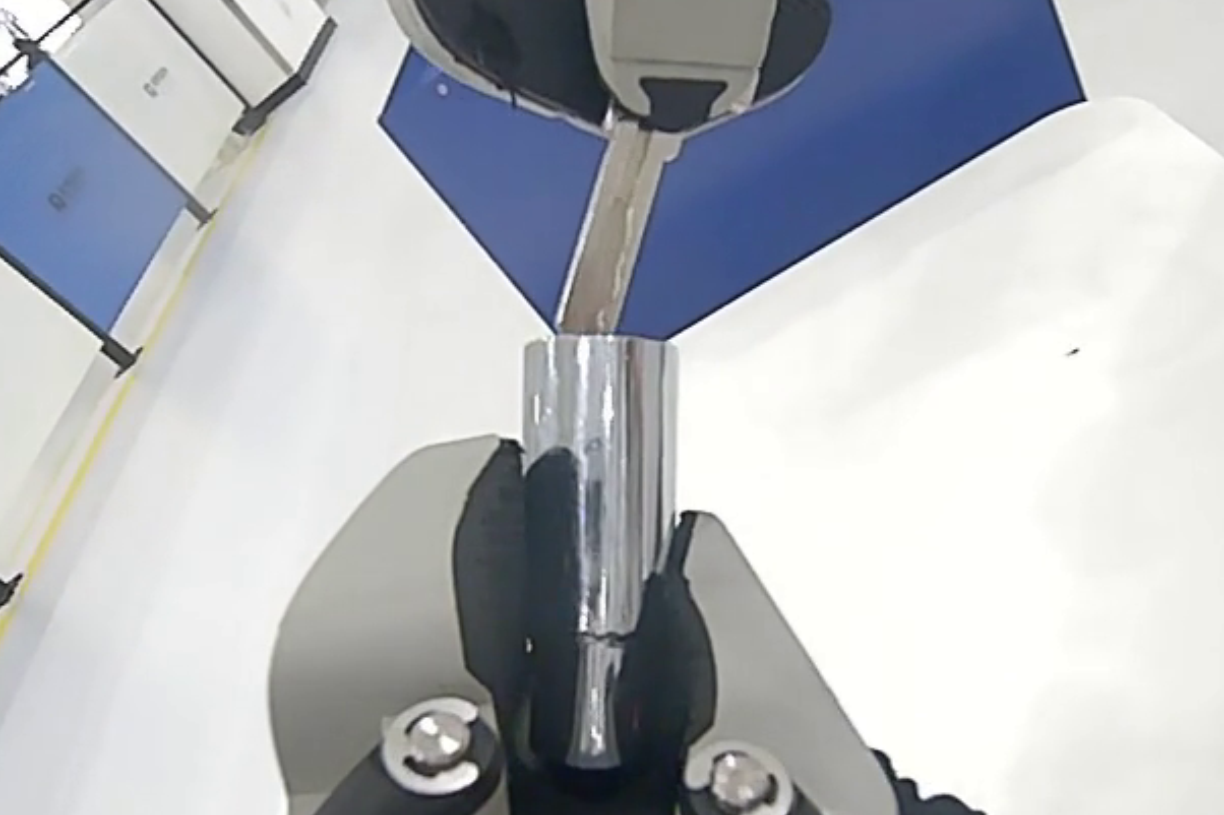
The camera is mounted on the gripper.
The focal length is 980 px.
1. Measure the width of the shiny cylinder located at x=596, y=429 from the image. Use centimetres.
1.6 cm.
